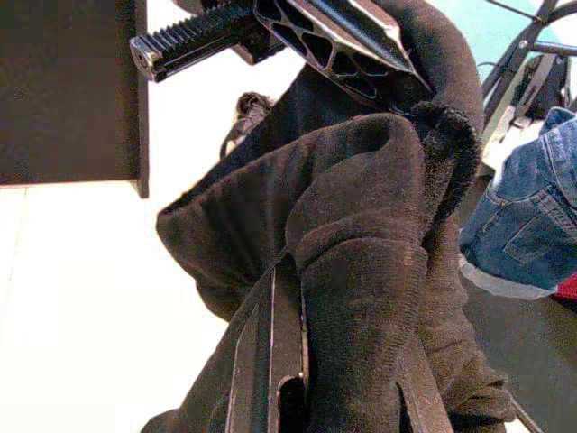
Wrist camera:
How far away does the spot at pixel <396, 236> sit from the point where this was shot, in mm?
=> 71 mm
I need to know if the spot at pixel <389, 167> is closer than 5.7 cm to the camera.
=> no
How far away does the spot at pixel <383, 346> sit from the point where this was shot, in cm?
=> 6.3 cm
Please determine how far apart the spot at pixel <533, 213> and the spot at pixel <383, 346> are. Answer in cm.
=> 50.2 cm
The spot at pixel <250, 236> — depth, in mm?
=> 141 mm
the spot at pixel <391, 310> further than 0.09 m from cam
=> no
